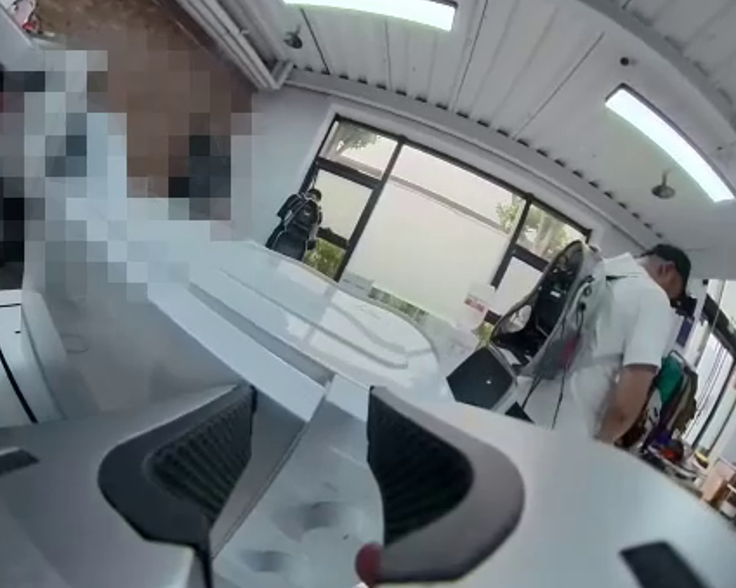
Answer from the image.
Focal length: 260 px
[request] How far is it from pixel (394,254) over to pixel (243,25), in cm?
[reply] I get 327.0 cm.
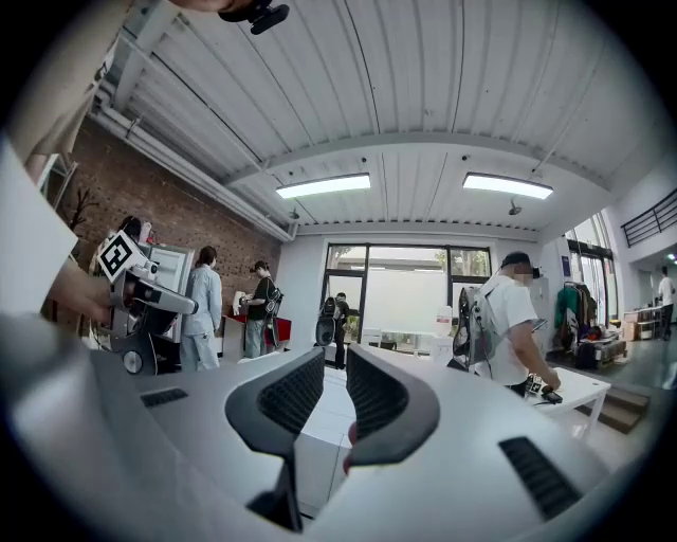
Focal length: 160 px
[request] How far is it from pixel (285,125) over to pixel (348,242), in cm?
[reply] I get 265.7 cm.
